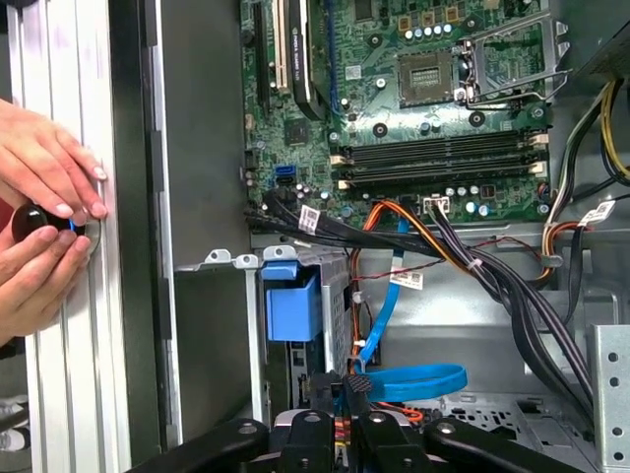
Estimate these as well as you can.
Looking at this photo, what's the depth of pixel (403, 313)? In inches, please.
13.3 inches.
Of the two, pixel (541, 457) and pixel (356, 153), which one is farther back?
Pixel (356, 153).
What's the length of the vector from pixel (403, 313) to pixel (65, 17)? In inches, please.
18.7 inches.
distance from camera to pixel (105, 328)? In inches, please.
16.3 inches.
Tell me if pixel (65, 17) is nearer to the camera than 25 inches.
Yes.
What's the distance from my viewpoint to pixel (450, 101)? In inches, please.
12.1 inches.
